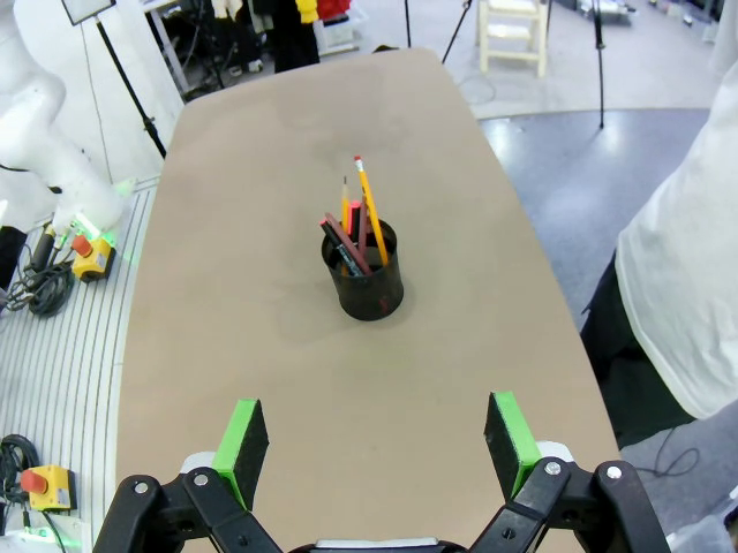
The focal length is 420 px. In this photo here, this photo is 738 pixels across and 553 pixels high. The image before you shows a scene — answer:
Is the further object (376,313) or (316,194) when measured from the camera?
(316,194)

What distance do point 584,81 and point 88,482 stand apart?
3.066m

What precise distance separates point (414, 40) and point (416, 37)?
0.064 meters

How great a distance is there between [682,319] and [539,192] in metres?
1.481

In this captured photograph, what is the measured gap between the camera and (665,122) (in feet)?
6.511

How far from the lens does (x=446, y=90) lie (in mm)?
747

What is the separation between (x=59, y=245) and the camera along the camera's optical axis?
786 millimetres

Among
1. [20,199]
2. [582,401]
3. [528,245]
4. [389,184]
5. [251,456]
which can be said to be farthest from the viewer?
[20,199]

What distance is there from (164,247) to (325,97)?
1.420ft

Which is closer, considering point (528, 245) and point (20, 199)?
point (528, 245)

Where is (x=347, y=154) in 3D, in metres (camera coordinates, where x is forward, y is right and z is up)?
(0.675, -0.036, 0.222)

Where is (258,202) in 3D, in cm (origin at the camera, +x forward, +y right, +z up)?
(64.3, -17.6, 13.6)

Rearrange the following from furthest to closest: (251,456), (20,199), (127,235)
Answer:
(20,199), (127,235), (251,456)

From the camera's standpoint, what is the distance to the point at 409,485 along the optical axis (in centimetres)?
39.7

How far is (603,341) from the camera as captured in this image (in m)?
0.661

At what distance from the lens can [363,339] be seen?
19.41 inches

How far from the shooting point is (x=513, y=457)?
110mm

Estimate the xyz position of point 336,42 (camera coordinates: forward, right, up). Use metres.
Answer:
(2.729, -0.247, 1.822)

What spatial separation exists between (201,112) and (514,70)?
2.266 m

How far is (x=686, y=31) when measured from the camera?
275.9cm

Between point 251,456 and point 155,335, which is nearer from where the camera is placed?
point 251,456

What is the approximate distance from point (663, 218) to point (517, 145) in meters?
1.697

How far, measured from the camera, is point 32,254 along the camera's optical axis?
2.789 ft
